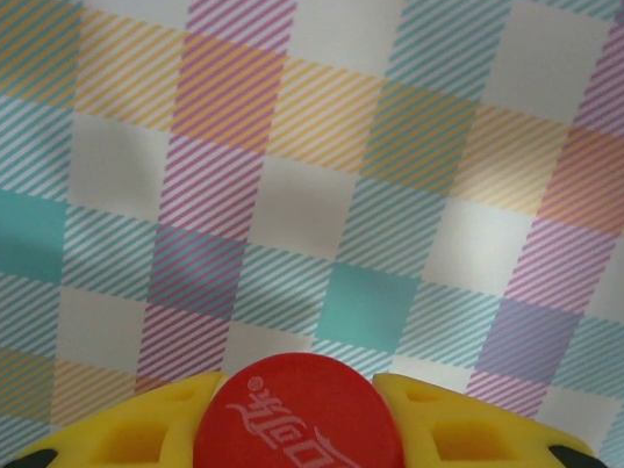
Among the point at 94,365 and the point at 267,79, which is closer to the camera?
the point at 267,79

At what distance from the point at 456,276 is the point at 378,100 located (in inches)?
7.45

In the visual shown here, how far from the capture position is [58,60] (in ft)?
1.25

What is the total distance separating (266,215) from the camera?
1.418 feet

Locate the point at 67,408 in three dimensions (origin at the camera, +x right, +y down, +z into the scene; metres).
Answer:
(-0.270, 0.193, 0.494)

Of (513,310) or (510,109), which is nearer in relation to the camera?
(510,109)

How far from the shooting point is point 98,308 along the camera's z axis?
458mm

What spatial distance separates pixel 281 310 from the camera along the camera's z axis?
0.46 m

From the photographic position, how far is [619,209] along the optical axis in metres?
0.44

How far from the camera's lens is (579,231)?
0.45 m

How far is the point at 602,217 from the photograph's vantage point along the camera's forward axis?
0.44 metres

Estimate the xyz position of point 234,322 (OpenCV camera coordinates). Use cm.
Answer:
(-8.0, 9.1, 46.7)

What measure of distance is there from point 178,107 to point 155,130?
0.099ft

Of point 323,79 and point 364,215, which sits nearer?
point 323,79

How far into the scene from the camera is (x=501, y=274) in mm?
458

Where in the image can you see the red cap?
[301, 430]

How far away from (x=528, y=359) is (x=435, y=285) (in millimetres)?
138

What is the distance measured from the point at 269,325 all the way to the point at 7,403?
308mm
